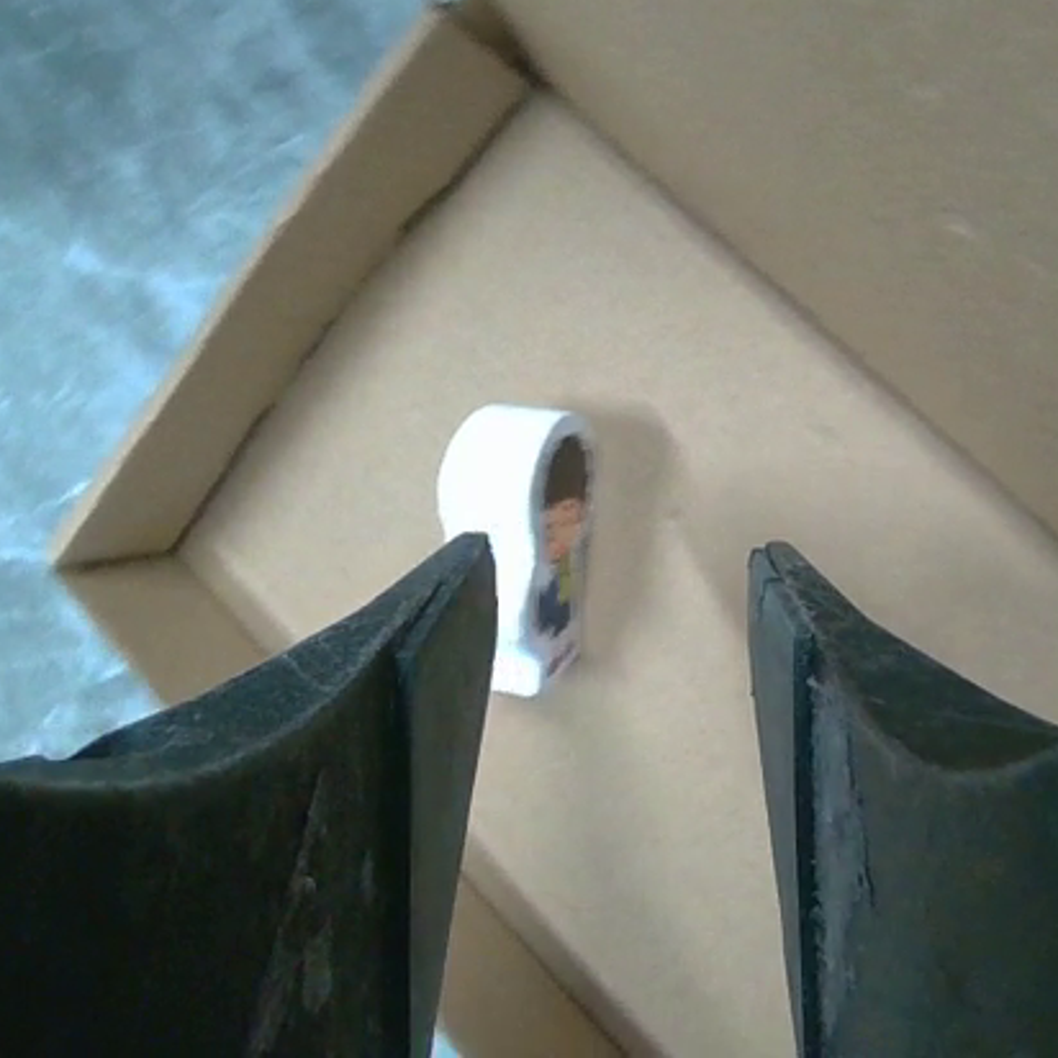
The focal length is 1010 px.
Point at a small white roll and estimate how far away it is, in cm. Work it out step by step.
Pixel: (520, 466)
Endpoints: (514, 407), (514, 694)
Size in the image = 694 - 407 = 287 px
True size ~ 5.0 cm
Distance = focal length * true size / size in the image = 1010 * 5.0 / 287 = 17.6 cm
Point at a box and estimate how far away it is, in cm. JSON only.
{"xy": [473, 255], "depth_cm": 20.0}
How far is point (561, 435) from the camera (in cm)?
17.5
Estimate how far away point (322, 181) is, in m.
0.17
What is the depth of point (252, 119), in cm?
21.6
